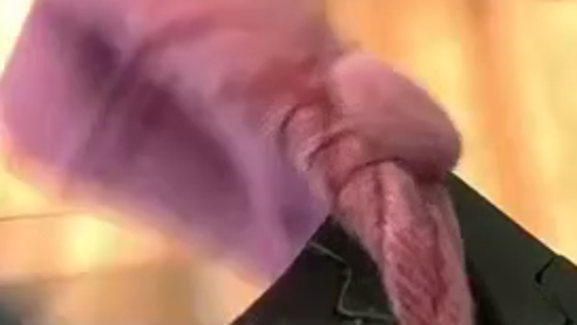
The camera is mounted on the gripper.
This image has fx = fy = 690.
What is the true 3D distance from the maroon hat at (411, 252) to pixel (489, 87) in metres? 0.524 m
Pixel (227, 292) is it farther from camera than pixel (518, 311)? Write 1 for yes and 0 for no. 1
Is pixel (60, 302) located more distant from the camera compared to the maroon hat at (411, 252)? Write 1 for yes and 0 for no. 1
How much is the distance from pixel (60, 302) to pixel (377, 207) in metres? 0.436 m
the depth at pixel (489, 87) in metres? 0.570 m
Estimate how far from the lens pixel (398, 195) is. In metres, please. 0.089 m
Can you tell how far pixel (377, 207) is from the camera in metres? 0.086 m
